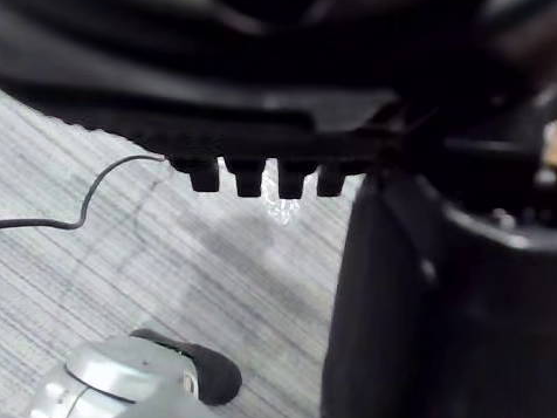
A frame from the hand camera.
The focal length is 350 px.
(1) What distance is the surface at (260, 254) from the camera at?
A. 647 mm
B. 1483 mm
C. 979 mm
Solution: A
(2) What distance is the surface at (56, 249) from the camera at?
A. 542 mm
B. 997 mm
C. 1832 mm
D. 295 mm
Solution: A
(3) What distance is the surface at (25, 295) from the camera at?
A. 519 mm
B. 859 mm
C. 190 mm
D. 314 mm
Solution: A
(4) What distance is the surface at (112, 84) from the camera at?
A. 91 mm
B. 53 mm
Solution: B
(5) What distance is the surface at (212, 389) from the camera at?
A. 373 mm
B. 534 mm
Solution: B
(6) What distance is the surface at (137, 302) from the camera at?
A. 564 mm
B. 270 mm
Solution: A
